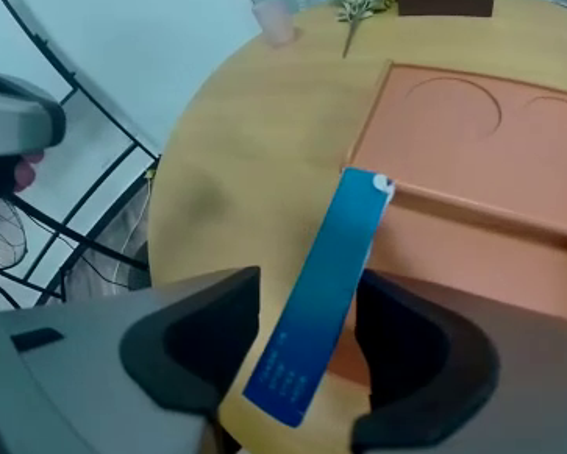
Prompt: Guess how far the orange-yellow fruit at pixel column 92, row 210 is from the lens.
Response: I'd need a view that shows the orange-yellow fruit, and this one doesn't.

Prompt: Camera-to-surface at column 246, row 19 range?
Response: 1135 mm

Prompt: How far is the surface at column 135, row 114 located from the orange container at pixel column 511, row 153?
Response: 1713 mm

